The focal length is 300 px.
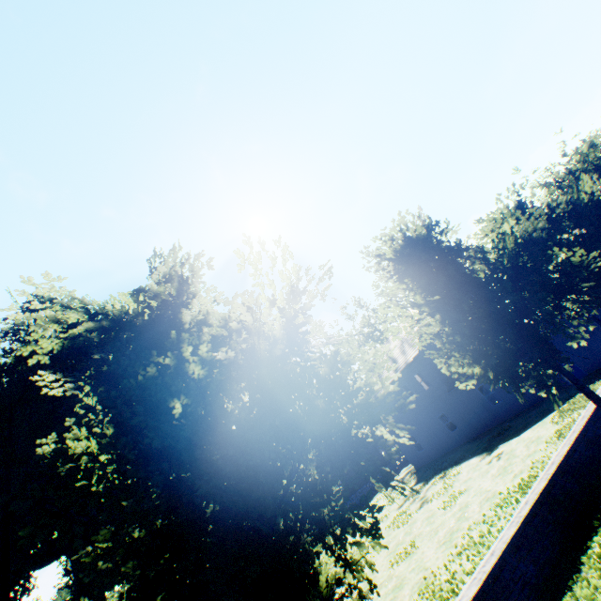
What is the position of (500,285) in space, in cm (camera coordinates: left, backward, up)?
(-497, -745, 38)

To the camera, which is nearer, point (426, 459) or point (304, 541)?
point (304, 541)

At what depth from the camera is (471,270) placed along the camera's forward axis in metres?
7.09

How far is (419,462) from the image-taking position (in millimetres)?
28047

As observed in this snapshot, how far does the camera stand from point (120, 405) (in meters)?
3.41

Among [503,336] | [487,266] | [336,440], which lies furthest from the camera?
[487,266]

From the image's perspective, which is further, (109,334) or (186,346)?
(109,334)

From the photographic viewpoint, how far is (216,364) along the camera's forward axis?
4648mm

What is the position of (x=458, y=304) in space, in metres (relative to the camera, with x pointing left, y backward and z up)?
(-3.82, -7.26, -0.10)

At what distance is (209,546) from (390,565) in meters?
12.6

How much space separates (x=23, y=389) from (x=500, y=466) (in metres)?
29.0

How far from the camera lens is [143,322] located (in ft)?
14.4

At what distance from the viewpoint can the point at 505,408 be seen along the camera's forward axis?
2006cm

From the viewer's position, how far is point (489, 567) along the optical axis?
5.38m

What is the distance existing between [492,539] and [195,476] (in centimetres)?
926

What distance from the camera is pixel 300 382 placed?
4.24 meters

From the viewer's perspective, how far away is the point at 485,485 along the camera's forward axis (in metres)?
12.0

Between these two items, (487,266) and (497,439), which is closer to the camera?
(487,266)

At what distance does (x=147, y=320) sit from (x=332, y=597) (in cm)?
443

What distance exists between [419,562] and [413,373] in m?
16.9

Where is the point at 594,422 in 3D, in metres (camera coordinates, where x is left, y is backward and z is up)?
(-8.18, -8.35, -3.38)

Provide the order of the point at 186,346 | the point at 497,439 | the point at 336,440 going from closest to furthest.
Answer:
the point at 186,346 → the point at 336,440 → the point at 497,439

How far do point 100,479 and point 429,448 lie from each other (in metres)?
29.3
